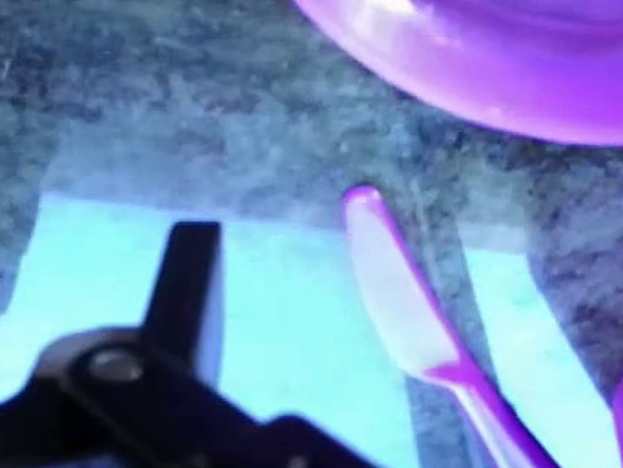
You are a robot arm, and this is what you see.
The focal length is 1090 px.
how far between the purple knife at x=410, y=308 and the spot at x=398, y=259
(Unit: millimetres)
20 millimetres
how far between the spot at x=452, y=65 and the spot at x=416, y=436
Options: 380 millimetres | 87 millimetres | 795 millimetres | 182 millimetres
182 millimetres
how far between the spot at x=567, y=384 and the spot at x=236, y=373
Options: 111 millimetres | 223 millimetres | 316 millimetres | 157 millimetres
111 millimetres
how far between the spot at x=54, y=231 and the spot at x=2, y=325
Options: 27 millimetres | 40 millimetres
40 millimetres
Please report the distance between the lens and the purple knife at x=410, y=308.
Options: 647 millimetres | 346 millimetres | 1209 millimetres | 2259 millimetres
346 millimetres
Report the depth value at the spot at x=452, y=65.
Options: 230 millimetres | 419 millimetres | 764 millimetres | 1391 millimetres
230 millimetres
